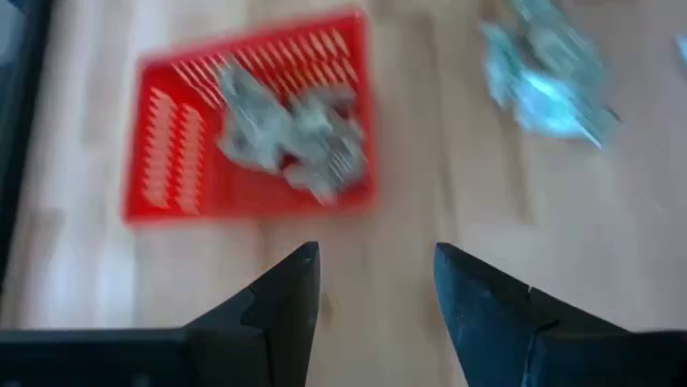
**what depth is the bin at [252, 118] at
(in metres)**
0.231 m

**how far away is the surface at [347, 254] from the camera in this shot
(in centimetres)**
22.0 cm

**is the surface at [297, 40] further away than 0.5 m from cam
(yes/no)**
no

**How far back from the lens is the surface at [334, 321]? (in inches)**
8.4 in

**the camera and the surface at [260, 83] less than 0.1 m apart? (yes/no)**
no

